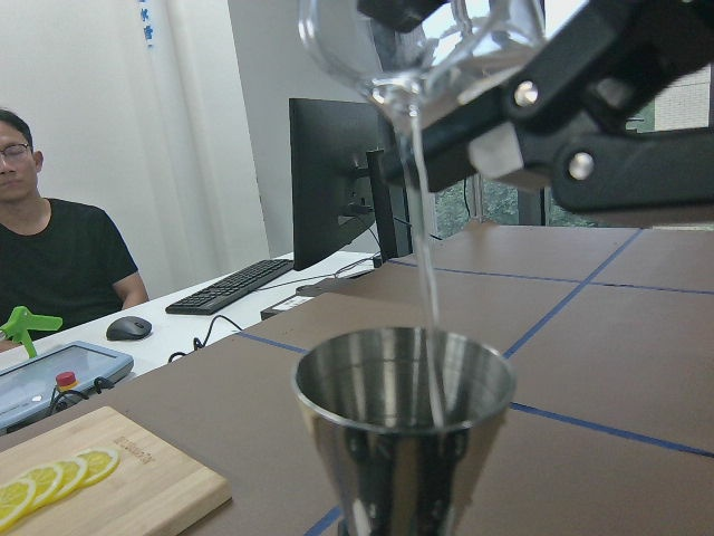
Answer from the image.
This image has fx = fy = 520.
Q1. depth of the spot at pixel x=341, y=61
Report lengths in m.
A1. Around 0.140 meters.

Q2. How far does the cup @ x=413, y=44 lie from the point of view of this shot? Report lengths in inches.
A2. Depth: 5.5 inches.

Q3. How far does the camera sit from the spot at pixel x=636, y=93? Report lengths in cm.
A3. About 11.9 centimeters.

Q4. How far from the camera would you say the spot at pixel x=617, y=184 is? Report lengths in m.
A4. 0.097 meters.

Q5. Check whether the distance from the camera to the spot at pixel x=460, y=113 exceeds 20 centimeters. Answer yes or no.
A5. no

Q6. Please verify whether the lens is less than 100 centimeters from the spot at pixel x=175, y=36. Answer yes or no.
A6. no

